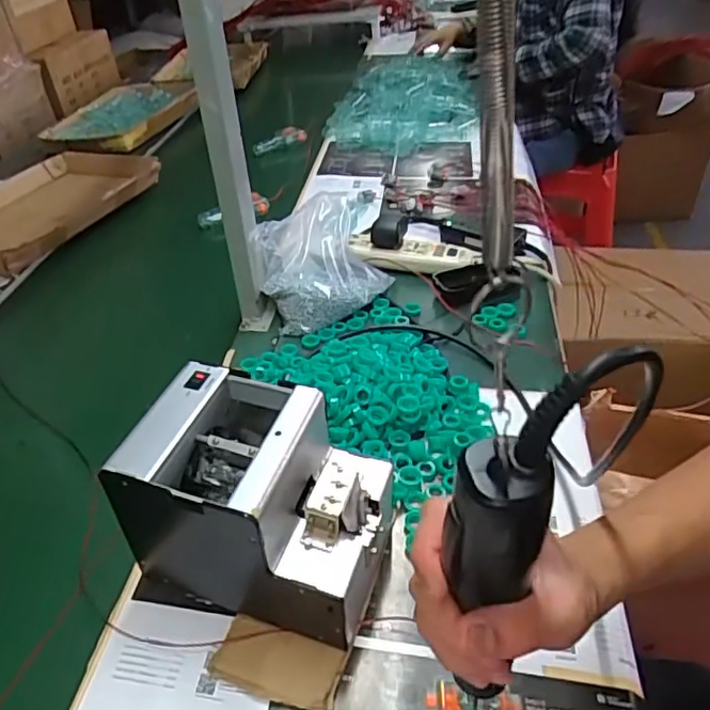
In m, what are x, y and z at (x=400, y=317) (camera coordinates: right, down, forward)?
(0.058, -0.050, 0.804)

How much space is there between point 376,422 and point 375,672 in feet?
0.762

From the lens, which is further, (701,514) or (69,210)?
(69,210)

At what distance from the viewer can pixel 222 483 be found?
0.503m

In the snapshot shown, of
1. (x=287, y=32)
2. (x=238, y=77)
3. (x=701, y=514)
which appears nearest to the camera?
(x=701, y=514)

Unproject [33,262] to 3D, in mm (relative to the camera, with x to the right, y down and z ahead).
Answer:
(-525, -152, 964)

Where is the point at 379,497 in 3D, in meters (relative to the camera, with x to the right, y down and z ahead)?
(0.018, 0.109, 0.482)

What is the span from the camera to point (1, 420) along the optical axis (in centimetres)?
75.1

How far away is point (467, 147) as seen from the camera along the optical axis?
4.147ft

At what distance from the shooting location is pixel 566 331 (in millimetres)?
1271

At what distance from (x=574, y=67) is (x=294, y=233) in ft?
3.555

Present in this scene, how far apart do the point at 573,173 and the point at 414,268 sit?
110.9 cm

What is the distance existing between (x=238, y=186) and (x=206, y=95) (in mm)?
119

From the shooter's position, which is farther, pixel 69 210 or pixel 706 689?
pixel 69 210

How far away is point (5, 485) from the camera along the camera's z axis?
749mm

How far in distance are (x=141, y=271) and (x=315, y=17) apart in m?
1.359

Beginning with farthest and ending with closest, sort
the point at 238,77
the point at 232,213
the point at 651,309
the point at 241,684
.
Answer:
1. the point at 238,77
2. the point at 651,309
3. the point at 232,213
4. the point at 241,684

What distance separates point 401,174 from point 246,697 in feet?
3.175

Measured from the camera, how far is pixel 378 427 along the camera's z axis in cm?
62.5

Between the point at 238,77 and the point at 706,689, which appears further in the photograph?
the point at 238,77

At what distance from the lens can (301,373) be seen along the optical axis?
0.689 meters

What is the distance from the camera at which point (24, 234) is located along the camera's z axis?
3.789ft

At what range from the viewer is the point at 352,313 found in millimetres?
799
